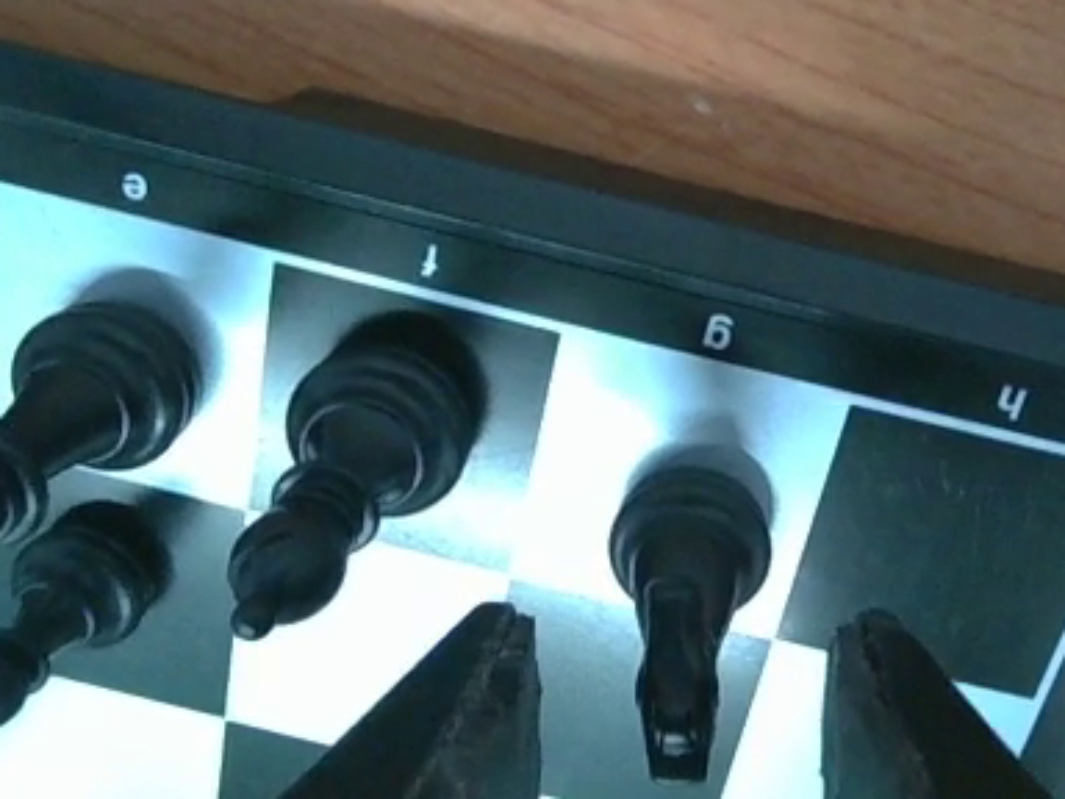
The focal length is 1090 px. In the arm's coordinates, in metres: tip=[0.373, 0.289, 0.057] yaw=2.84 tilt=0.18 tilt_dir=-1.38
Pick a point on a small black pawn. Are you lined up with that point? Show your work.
Small black pawn: pixel (90, 575)
Going straight down, the gripper lands at: (699, 620)
Offset right in the picture ≈ -0.071 m
Offset up in the picture ≈ -0.010 m (as if seen from straight overhead; perspective puts the point's pixel above the landing spot)
Picture right, in the arm's axes = (cos(yaw), sin(yaw)) = (cos(2.84), sin(2.84)) = (-0.955, 0.297)
Picture up, in the arm's axes = (-sin(yaw), cos(yaw)) = (-0.297, -0.955)
Move = offset right * picture right + offset up * picture up = -0.071 * (-0.955, 0.297) + (-0.010) * (-0.297, -0.955) = (0.071, -0.012) m
Target = tip + move = (0.373, 0.289) + (0.071, -0.012) = (0.444, 0.277) m
Distance to move = sqrt(0.071^2 + (-0.012)^2) = 0.072 m
Lined up (within 0.02 m)? 0.072 >= 0.02, so no
